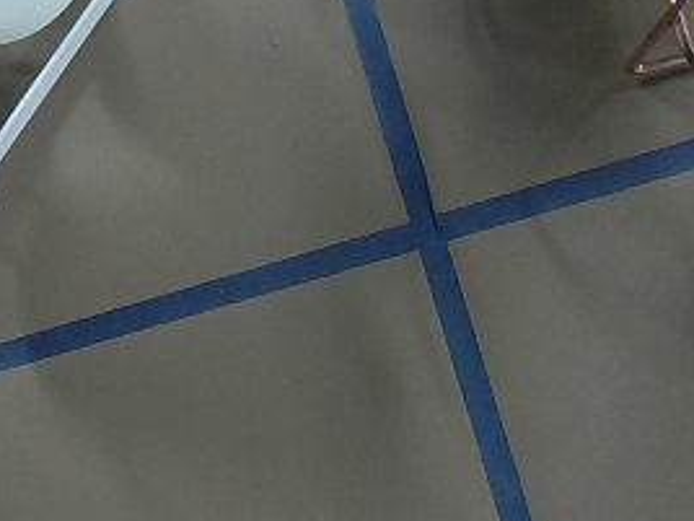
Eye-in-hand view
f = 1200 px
How far off is pixel [552, 79] from whoever took this picture?
Somewhere near 427 mm.
What is the distance between the camera and pixel [488, 452]?
Maybe 414 mm.
In this picture, how far from the camera is pixel [537, 257]?
Roughly 421 mm from the viewpoint.
Please report the distance between the lens and pixel [200, 185].
I'd say 423 mm.
